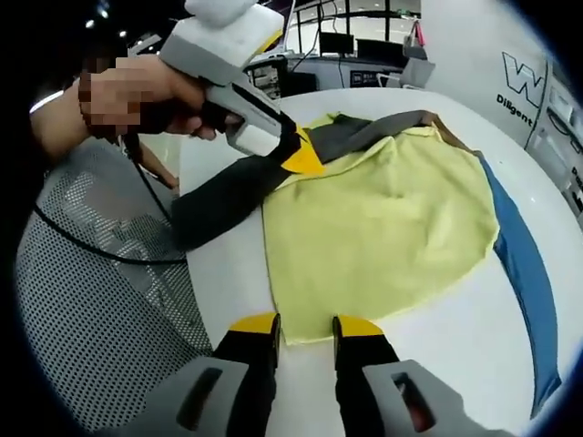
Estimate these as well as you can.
<question>What's the depth to the dark sleeve seen at (228,196)? In centimeters, please. Round it. Format: JSON</question>
<answer>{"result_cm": 19}</answer>
<question>Next, the distance between the spot at (230,310) and the dark sleeve seen at (228,196). In centimeters, please. Round it. Format: JSON</question>
<answer>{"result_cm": 11}</answer>
<question>From where this photo was taken, how far away is the spot at (449,123)? In centimeters, please. Round it. Format: JSON</question>
<answer>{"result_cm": 34}</answer>
<question>I want to know how far the spot at (262,170) is from the camera. In centimeters, please. Round it. Format: JSON</question>
<answer>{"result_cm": 20}</answer>
<question>Need depth of the spot at (366,296) from the camera. In centimeters, please. Round it. Format: JSON</question>
<answer>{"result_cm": 12}</answer>
<question>i need the depth for the spot at (408,347)
In centimeters, please. Round it. Format: JSON</question>
<answer>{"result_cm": 10}</answer>
<question>camera to the spot at (250,113) distance pls
In centimeters, please. Round it. Format: JSON</question>
<answer>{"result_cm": 11}</answer>
